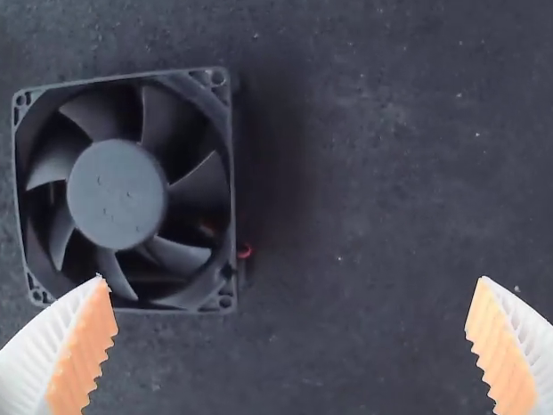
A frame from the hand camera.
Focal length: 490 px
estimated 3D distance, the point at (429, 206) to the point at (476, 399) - 4 in
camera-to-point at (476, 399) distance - 9 in
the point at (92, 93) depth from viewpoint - 7 in
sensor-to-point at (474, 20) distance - 7 in
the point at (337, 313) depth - 8 in
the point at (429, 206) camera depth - 8 in
